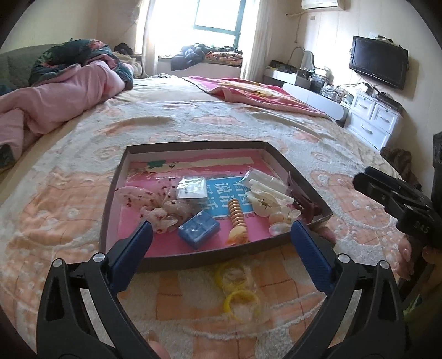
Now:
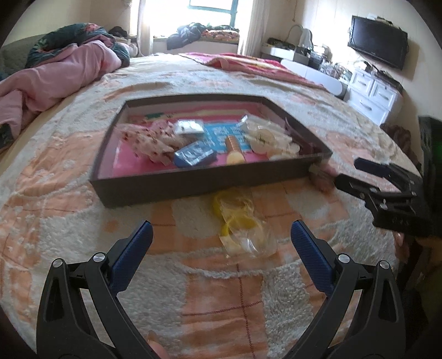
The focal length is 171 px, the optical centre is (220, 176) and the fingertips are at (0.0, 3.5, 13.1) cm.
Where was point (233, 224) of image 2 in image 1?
[233, 300]
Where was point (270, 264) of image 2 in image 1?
[263, 328]
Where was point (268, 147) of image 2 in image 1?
[270, 210]
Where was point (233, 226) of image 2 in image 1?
[233, 302]
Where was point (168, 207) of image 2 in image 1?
[174, 278]
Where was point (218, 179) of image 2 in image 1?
[221, 256]
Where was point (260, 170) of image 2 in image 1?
[261, 245]
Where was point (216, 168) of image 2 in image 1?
[219, 250]
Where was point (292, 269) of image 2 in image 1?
[282, 330]
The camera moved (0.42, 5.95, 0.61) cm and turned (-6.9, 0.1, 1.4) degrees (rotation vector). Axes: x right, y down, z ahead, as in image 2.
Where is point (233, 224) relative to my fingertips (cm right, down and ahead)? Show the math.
Match in image 1: (233, 300)
Lens distortion: too large to triangulate
Estimated depth ≈ 13.6 cm
Right of the camera ≈ 1.1 cm
Down from the camera ≈ 4.0 cm
From the fingertips = (right, down, depth) - fingertips = (1.1, 4.0, 13.6) - (0.0, 3.5, 13.1) = (1.1, 0.5, 0.5) cm
Is that point where the fingertips would close? yes
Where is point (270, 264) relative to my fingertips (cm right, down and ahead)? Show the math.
Match in image 1: (263, 328)
Lens distortion: too large to triangulate
Estimated depth ≈ 12.3 cm
Right of the camera ≈ 4.1 cm
Down from the camera ≈ 7.3 cm
From the fingertips = (right, down, depth) - fingertips = (4.1, 7.3, 12.3) - (0.0, 3.5, 13.1) = (4.1, 3.8, -0.8) cm
Is that point where the fingertips would close? no
